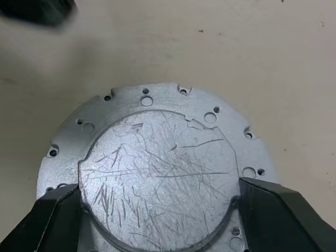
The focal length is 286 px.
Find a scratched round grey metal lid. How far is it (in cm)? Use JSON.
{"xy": [160, 194], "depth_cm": 9.5}
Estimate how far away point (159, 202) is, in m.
0.094
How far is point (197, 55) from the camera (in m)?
0.165
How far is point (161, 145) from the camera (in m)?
0.102
